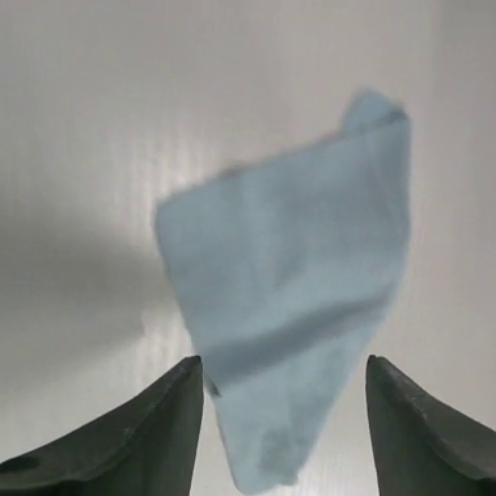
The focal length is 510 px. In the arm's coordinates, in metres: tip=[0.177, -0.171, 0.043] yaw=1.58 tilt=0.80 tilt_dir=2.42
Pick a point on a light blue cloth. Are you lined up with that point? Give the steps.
Light blue cloth: pixel (283, 253)
Where the gripper would land if lowered vertically: (225, 334)
Offset right in the picture ≈ 0.024 m
Offset up in the picture ≈ 0.026 m
Picture right, in the arm's axes = (cos(yaw), sin(yaw)) = (cos(1.58), sin(1.58)) = (-0.009, 1.000)
Picture up, in the arm's axes = (-sin(yaw), cos(yaw)) = (-1.000, -0.009)
Move = offset right · picture right + offset up · picture up = 0.024 · (-0.009, 1.000) + 0.026 · (-1.000, -0.009) = (-0.026, 0.024) m
New position = tip + move = (0.177, -0.171) + (-0.026, 0.024) = (0.151, -0.147) m
Length of the move = √((-0.026)² + 0.024²) = 0.035 m
Lined up (within 0.02 m)? 0.035 ≥ 0.02, so no
